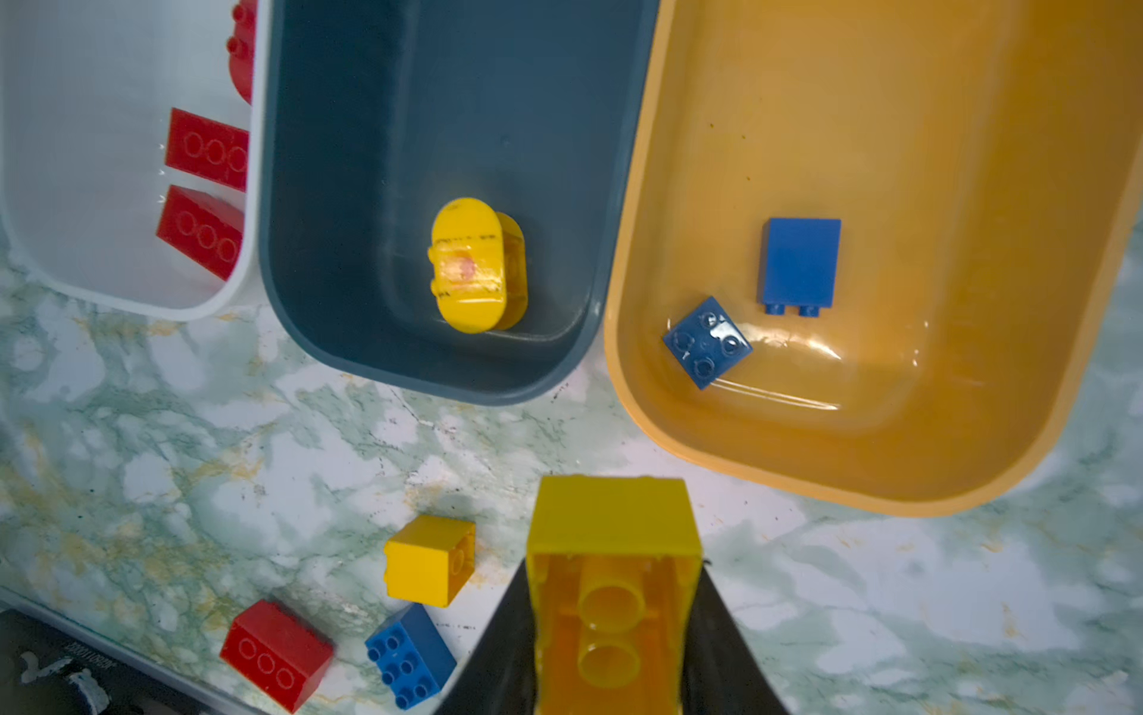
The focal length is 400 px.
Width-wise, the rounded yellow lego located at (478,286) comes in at 47 mm.
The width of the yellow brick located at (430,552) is 52 mm.
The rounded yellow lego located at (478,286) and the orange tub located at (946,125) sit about 234 mm from each other.
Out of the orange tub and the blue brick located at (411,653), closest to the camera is the orange tub.
